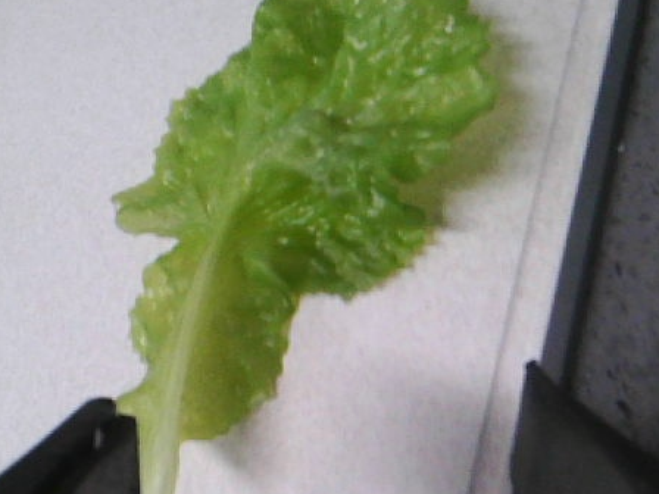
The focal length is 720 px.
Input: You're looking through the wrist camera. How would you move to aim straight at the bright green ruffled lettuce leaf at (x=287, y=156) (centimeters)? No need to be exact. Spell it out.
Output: Left: one centimetre and up: two centimetres
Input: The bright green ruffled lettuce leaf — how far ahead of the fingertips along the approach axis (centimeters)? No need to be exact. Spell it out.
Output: Eleven centimetres
